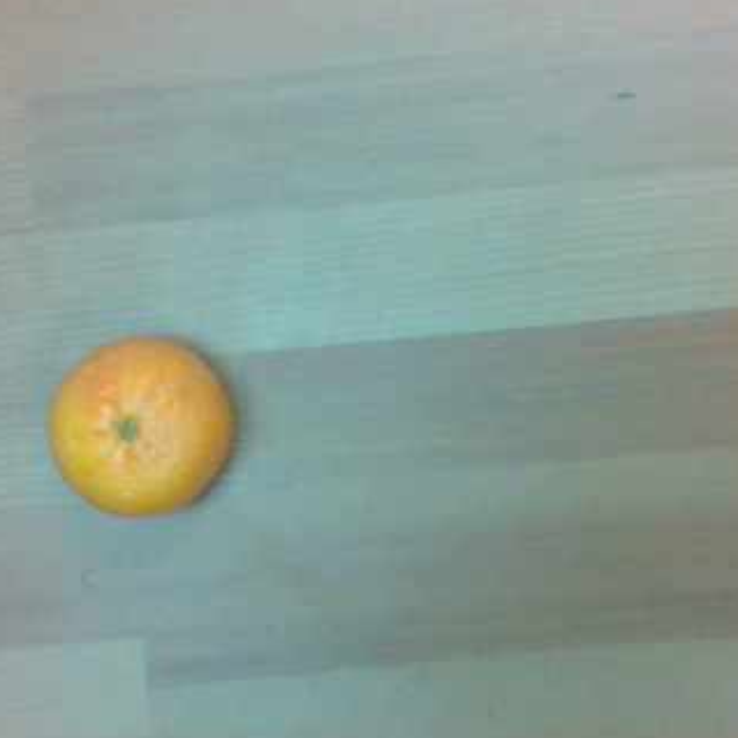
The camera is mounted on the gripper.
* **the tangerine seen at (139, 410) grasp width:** 5cm.
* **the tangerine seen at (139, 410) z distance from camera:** 39cm.
